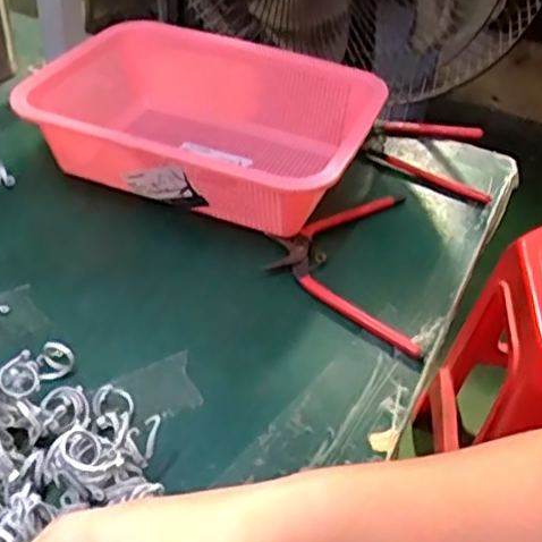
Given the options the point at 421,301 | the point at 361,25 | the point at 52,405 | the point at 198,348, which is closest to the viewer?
the point at 52,405

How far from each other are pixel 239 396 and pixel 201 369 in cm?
3.1

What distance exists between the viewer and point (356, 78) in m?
0.587

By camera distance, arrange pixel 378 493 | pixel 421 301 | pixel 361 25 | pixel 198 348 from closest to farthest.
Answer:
pixel 378 493, pixel 198 348, pixel 421 301, pixel 361 25

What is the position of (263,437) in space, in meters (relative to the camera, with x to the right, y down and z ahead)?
(-0.004, 0.097, 0.412)

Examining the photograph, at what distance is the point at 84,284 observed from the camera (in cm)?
49.6

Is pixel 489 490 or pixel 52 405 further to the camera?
pixel 52 405

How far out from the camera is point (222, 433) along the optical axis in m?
0.410

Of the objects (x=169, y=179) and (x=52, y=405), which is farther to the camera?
(x=169, y=179)

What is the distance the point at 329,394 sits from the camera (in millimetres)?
434

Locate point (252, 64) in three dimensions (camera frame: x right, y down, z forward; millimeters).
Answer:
(-17, -189, 634)

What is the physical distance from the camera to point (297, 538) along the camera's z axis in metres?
0.258

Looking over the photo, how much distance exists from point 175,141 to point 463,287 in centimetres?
30.2

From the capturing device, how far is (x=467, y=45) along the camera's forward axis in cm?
56.9

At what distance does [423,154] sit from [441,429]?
2.227ft

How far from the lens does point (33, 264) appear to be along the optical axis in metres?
0.508

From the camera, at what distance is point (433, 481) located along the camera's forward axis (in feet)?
0.944

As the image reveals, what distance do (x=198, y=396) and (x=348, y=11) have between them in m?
0.361

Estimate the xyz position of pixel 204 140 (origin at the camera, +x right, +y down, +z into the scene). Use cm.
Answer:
(-6.2, -12.3, 65.4)

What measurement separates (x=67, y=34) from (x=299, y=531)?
22.21 inches

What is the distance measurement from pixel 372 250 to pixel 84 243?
0.719ft

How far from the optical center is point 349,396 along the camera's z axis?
0.434 meters
